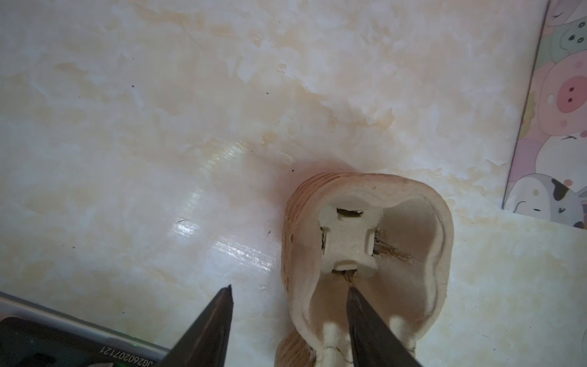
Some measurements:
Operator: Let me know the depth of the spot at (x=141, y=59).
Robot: approximately 16.2 cm
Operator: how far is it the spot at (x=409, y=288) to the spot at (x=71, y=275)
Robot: approximately 27.0 cm
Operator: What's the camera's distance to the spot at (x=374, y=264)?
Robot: approximately 17.7 cm
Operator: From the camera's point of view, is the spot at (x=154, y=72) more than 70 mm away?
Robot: yes
